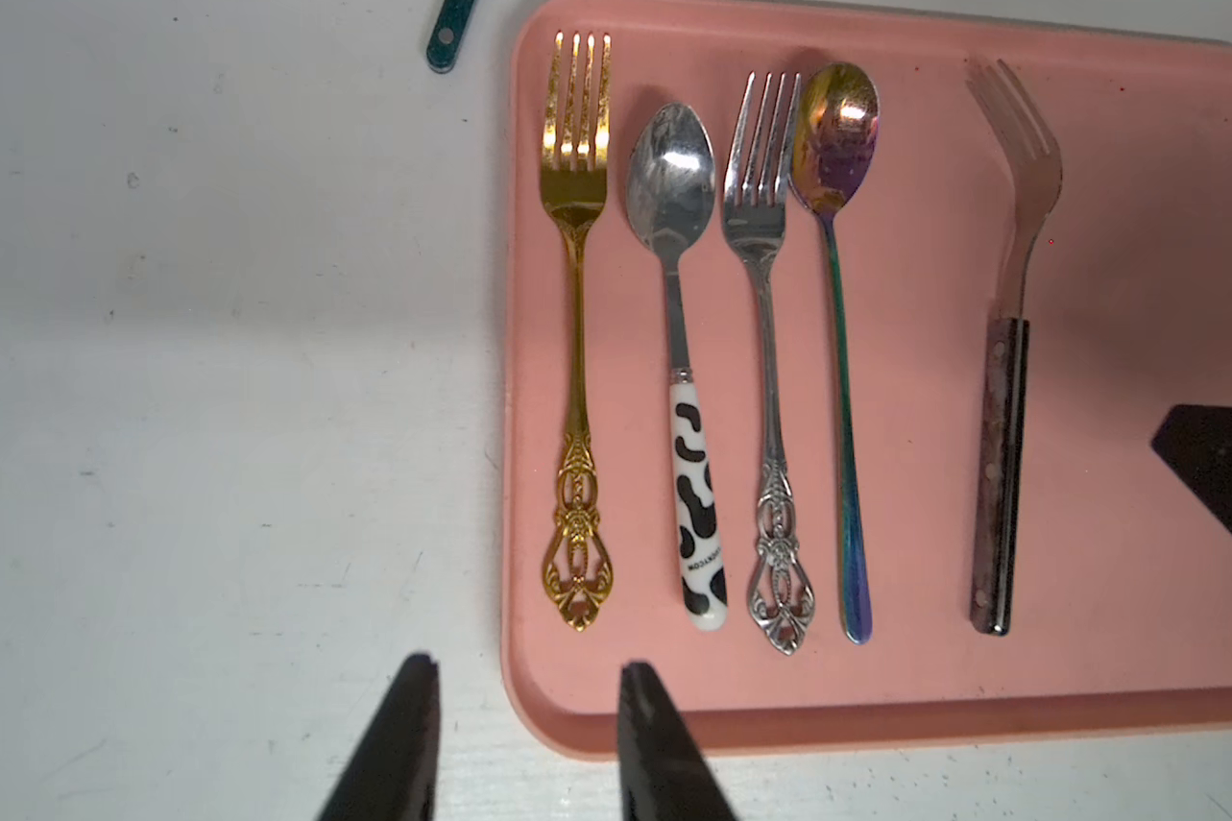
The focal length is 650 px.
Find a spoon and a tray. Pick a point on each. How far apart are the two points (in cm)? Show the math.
Spoon: pixel (671, 161), depth ≈ 24.3 cm
Tray: pixel (1195, 274), depth ≈ 28.8 cm
Gap in the image plane ≈ 24.7 cm
Depth gap = 28.8 − 24.3 = 4.5 cm
Straight-line distance = √(gap in the image plane² + depth gap²) = √(24.7² + 4.5²) = 25.1 cm
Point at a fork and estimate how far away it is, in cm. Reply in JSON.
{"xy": [575, 146], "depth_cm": 24.9}
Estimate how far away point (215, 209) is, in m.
0.24
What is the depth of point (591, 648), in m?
0.24
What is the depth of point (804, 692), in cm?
24.3
